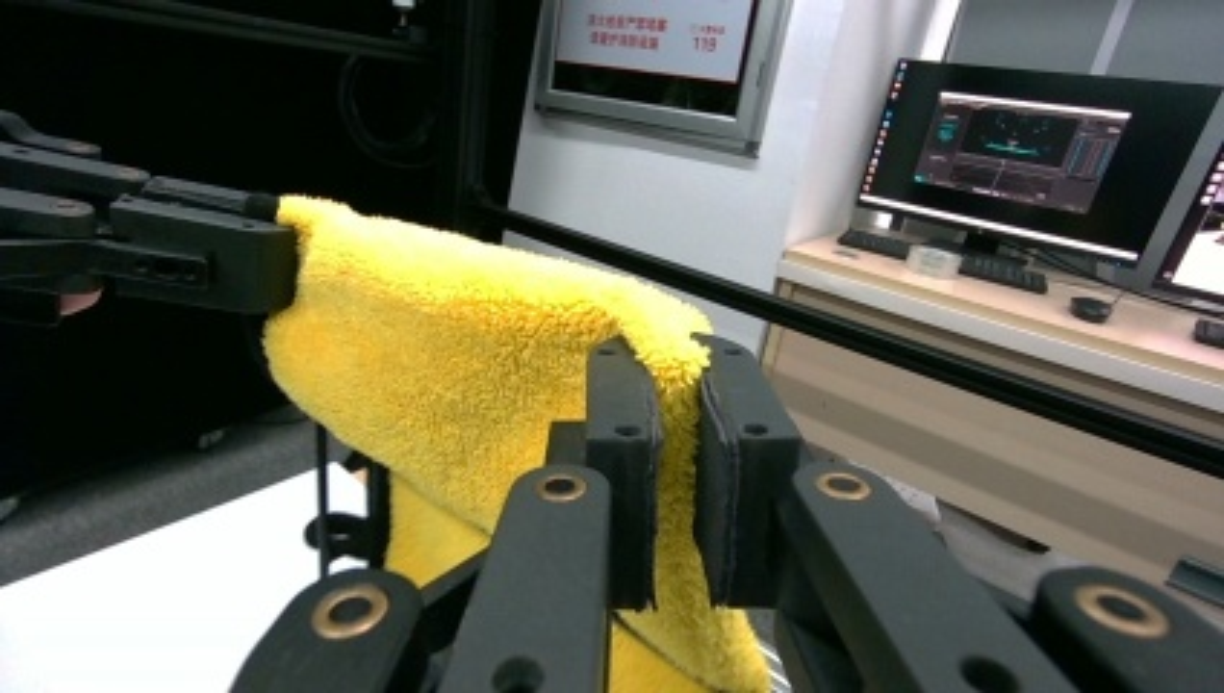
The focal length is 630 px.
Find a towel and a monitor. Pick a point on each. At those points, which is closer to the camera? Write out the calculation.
Towel: pixel (440, 327), depth: about 13.7 cm
Monitor: pixel (1032, 157), depth: about 136.5 cm
Compare the depths: 13.7 < 136.5
Closer to the camera: towel
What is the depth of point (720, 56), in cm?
131.4
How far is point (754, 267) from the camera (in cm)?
137.8
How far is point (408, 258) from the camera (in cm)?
15.2
